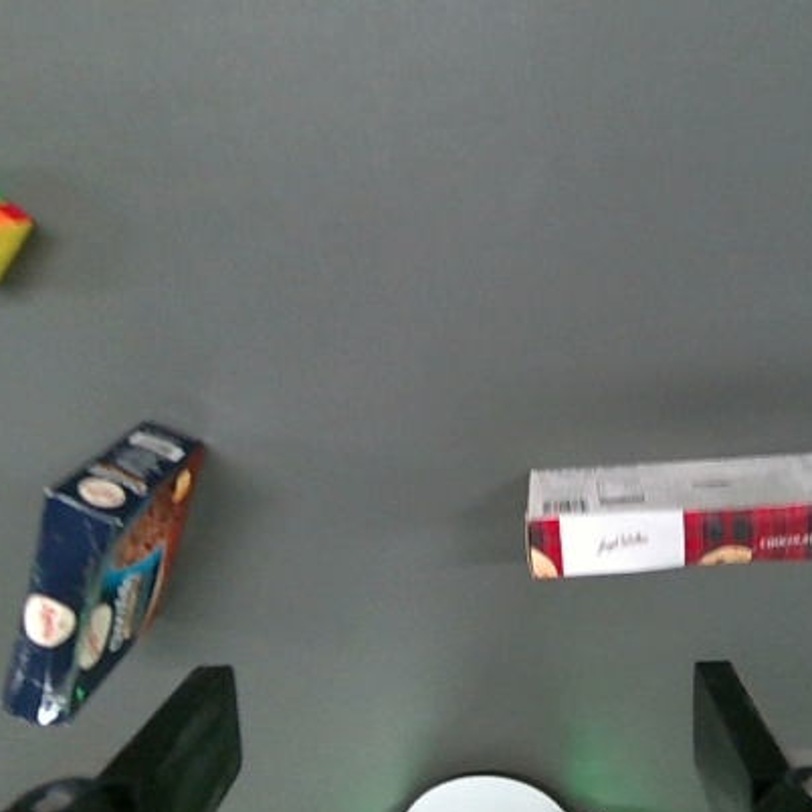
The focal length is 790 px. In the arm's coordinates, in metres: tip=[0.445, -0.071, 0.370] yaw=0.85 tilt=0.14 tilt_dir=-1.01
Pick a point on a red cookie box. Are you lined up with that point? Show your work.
Red cookie box: at (728, 528)
Where the gripper would land: (516, 329)
Offset right in the picture ≈ 0.127 m
Offset up in the picture ≈ -0.104 m
Picture right, in the arm's axes = (cos(yaw), sin(yaw)) = (cos(0.85), sin(0.85)) = (0.660, 0.751)
Picture up, in the arm's axes = (-sin(yaw), cos(yaw)) = (-0.751, 0.660)
Move = offset right · picture right + offset up · picture up = 0.127 · (0.660, 0.751) + (-0.104) · (-0.751, 0.660) = (0.162, 0.027) m
Target = tip + move = (0.445, -0.071) + (0.162, 0.027) = (0.607, -0.044) m
Distance to move = √(0.162² + 0.027²) = 0.164 m
Lined up (within 0.02 m)? 0.164 ≥ 0.02, so no
